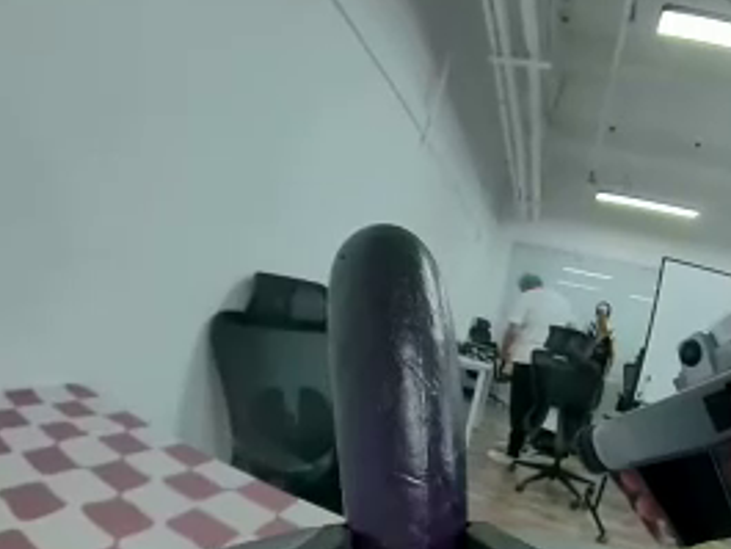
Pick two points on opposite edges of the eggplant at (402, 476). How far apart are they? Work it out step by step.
Real span ≈ 2.9 cm
Endpoints: (341, 481), (465, 471)
Apparent span = √((465 - 341)² + (481 - 471)²) = 124 px
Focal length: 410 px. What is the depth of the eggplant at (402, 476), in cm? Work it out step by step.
Depth = focal length · real span / apparent span = 410 · 2.9 / 124 = 9.6 cm
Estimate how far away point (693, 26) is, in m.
1.601
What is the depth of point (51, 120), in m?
0.609
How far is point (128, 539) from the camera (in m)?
0.393
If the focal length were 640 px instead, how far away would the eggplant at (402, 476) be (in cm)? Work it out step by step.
Depth = focal length · real span / apparent span = 640 · 2.9 / 124 = 15.0 cm
